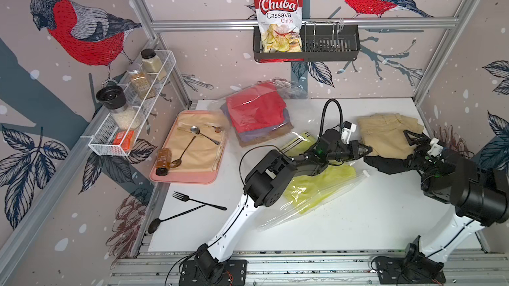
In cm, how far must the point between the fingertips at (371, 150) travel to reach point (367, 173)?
9.2
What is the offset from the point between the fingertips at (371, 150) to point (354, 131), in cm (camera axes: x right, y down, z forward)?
-6.5, -7.0, 0.3
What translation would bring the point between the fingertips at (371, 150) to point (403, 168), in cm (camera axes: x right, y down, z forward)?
12.8, 7.3, 1.5
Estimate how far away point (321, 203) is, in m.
0.874
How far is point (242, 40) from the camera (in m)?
1.021
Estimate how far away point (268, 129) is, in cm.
102.8
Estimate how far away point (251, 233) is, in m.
0.831
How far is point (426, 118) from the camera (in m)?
1.203
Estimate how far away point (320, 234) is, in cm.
83.1
